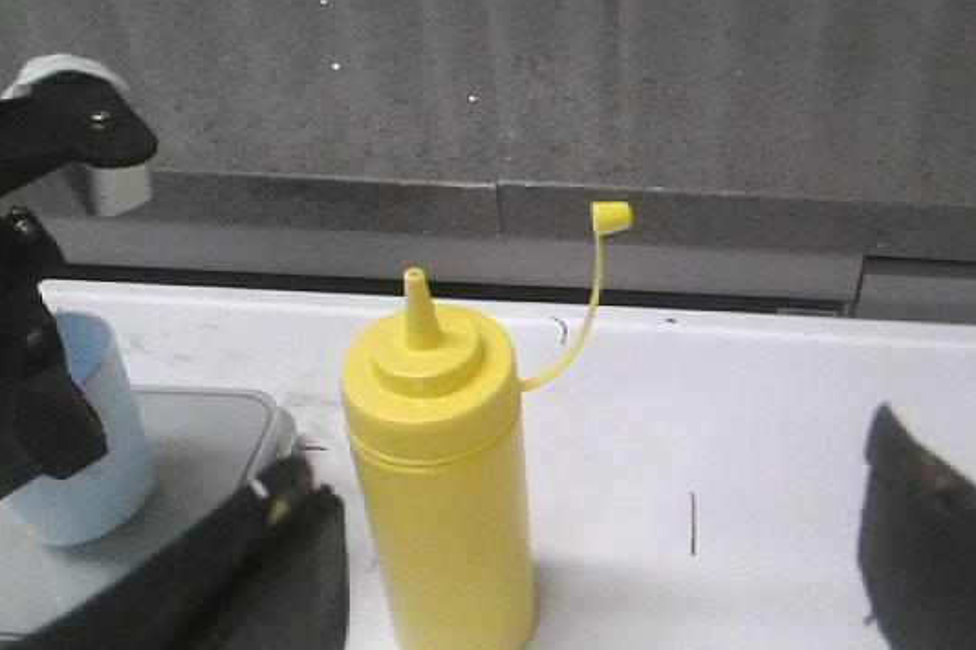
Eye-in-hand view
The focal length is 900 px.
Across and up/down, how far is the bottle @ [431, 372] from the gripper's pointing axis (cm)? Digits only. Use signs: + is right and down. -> -5.2, 6.2
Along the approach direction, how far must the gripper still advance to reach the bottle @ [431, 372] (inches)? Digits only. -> 6.4
